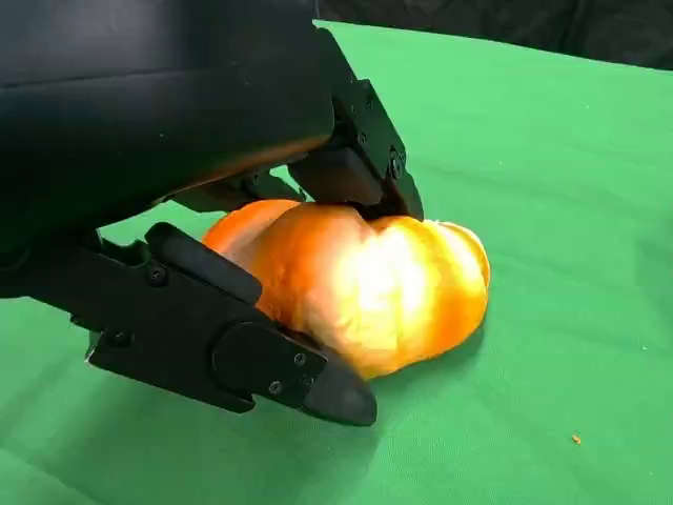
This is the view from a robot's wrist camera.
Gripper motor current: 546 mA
What's the camera depth reading for the surface at (577, 380) in cm? Leave out the unit.
Answer: 14.4
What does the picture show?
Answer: A black robotic gripper is closing around a shiny, lumpy orange-brown item on a green cloth.
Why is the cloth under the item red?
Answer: The cloth isn't red; it is green.
From where this photo was taken, how far away is the surface at (390, 245) in cm? Leave out the unit.
Answer: 13.2
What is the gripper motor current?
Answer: The gripper motor current is 546 mA.
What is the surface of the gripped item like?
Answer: It is lumpy and rounded, with a bright glare on it.
Of the bread at pixel (389, 289) and the surface at (5, 380), is the latter farther from the camera? True or false?
Answer: True
